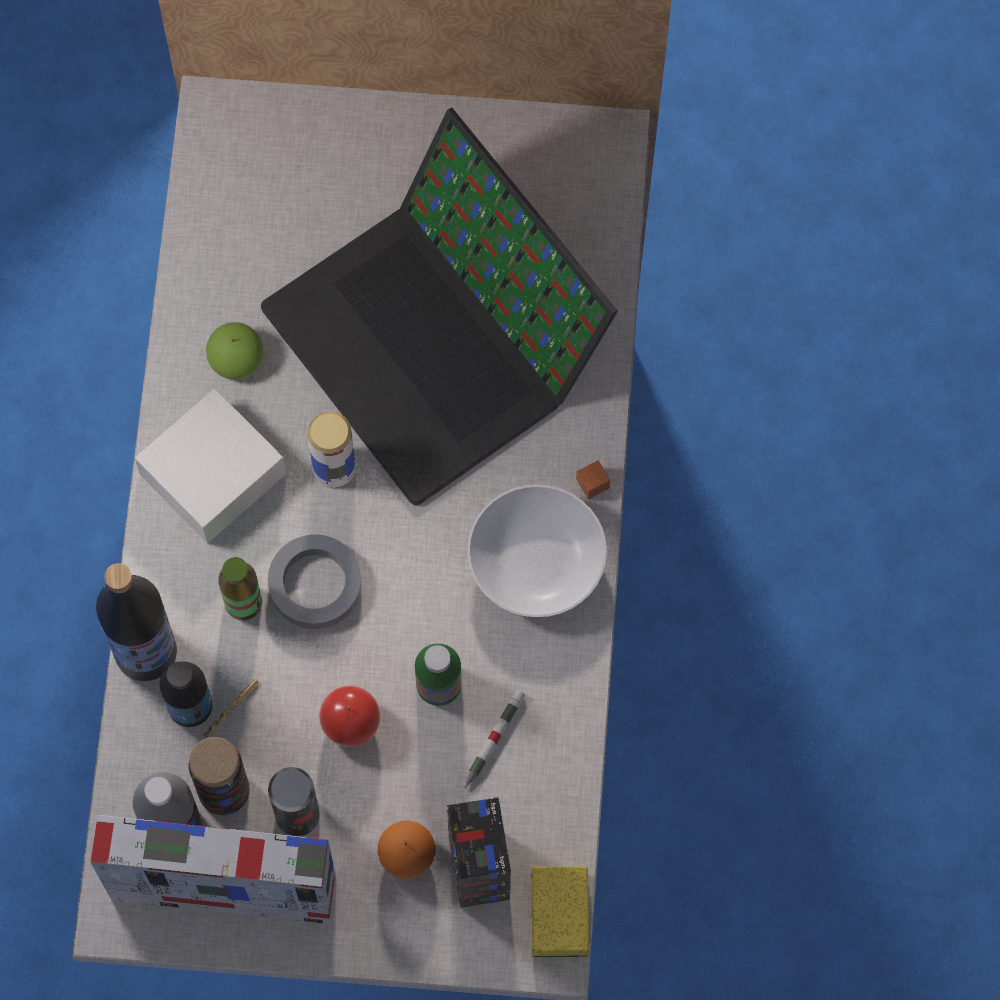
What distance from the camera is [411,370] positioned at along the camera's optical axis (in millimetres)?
3935

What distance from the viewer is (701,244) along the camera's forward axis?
493.3 centimetres

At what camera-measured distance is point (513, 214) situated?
150.73 inches

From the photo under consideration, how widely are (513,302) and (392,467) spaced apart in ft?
0.828

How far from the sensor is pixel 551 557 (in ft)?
12.682

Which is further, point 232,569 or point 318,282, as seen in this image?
point 318,282

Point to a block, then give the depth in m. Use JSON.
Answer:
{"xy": [593, 479], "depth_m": 3.870}

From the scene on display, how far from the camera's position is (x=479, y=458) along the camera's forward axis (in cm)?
389.8

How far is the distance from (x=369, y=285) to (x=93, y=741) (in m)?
1.036

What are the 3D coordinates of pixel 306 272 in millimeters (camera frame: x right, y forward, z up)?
(-243, 3978, 286)

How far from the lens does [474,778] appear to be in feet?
12.377

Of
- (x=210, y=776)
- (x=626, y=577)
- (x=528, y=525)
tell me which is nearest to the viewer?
(x=210, y=776)

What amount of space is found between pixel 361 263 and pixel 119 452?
3.138 ft

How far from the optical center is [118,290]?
4.905m

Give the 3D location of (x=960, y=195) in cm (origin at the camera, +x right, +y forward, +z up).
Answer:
(72.2, 496.1, 47.7)

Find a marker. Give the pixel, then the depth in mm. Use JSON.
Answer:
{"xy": [495, 736], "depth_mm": 3783}

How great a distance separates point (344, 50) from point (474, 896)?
108.0 centimetres

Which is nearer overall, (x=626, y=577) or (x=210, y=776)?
(x=210, y=776)

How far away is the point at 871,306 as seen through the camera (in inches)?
192.92
